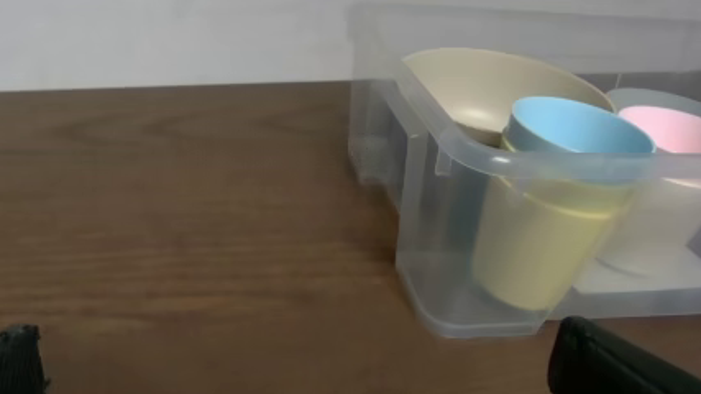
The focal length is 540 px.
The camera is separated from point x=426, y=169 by 30.3 cm.
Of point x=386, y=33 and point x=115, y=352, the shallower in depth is point x=115, y=352.
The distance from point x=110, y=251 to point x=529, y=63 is 37.4 cm.
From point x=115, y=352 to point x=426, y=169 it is 19.8 cm.
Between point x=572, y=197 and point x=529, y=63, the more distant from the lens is point x=529, y=63.
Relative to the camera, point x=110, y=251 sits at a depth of 34.8 cm.
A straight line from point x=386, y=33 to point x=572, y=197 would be 24.5 cm long.
